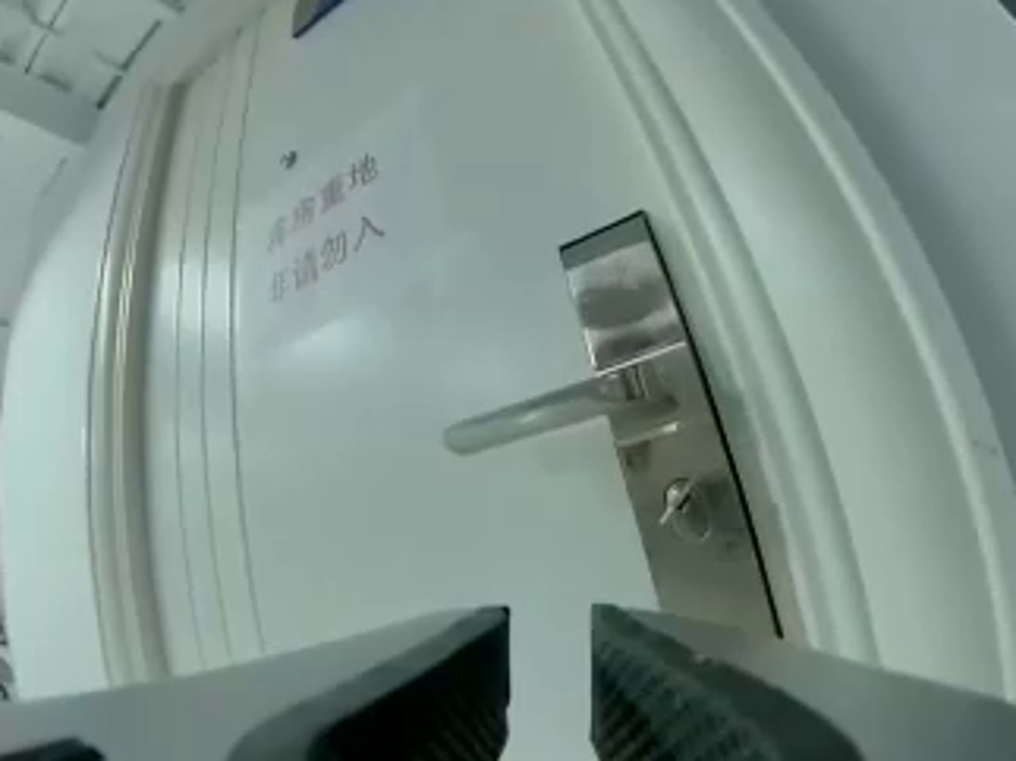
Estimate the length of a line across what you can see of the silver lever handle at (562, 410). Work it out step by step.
Actual span ≈ 12.4 cm
Opposite edges: (478, 416), (675, 404)
Apparent span = √((675 − 478)² + (416 − 404)²) = 197 px
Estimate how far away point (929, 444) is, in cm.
19.6
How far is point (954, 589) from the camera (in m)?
0.18
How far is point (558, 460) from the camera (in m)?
0.33
